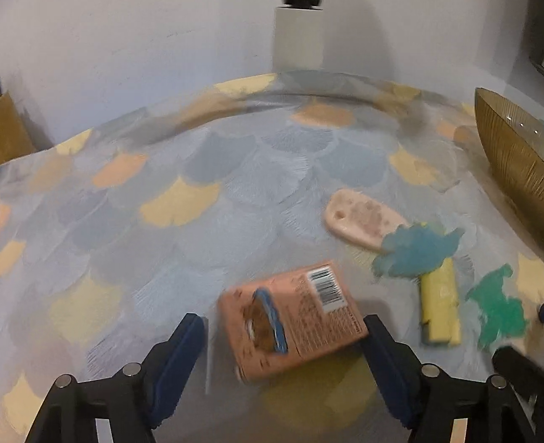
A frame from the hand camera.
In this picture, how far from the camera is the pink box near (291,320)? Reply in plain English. That's 9.9cm.
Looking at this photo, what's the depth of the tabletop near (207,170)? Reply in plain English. Close to 18.2cm.
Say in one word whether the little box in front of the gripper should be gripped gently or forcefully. Gently
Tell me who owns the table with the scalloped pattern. The photo can't show who owns the table.
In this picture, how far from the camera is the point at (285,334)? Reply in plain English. Depth: 9.5cm.
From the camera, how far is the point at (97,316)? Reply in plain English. It's roughly 11.6cm from the lens.
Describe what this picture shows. A small pinkish-orange box with a blue mark lies between dark gripper tips on a table with a scalloped pattern, with several small colorful objects to the right.
